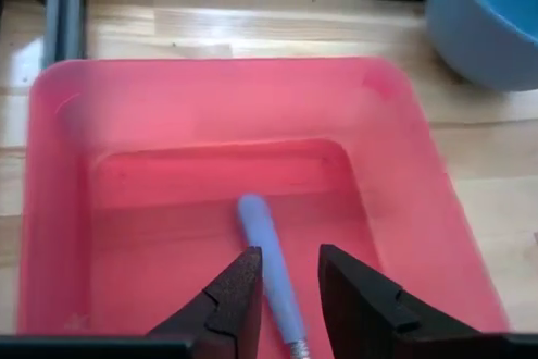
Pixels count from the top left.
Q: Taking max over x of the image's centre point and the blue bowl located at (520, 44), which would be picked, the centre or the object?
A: the object
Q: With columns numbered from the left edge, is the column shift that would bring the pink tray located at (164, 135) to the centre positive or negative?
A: positive
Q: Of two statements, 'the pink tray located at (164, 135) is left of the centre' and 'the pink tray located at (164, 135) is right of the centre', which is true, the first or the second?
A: the first
